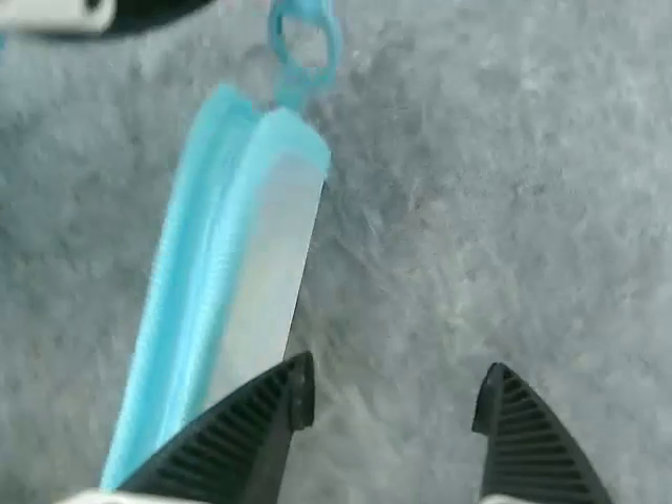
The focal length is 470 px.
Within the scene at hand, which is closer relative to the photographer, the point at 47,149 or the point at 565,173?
the point at 47,149

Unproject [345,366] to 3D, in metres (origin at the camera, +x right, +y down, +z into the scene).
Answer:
(0.000, 0.058, 0.241)

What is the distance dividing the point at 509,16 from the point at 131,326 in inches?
8.66

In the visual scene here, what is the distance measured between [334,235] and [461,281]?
0.070 m

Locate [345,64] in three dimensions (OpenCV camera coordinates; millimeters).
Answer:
(0, -81, 204)

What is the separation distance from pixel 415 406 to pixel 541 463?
0.564ft

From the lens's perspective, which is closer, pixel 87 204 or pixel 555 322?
pixel 87 204

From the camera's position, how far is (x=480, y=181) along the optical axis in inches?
8.98

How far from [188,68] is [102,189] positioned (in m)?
0.062

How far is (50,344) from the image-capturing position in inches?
8.39

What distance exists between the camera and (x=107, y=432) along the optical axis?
228mm

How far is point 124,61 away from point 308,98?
7.4 cm

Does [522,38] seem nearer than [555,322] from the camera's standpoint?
Yes

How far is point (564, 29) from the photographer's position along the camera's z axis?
21.8cm

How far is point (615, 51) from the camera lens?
226 millimetres

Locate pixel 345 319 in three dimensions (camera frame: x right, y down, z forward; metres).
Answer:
(0.000, 0.033, 0.234)

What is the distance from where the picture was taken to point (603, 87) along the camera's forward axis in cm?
22.9

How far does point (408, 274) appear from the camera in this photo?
0.234 metres

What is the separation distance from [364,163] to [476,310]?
97 millimetres

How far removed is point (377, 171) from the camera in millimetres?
218

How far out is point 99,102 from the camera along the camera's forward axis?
0.191m
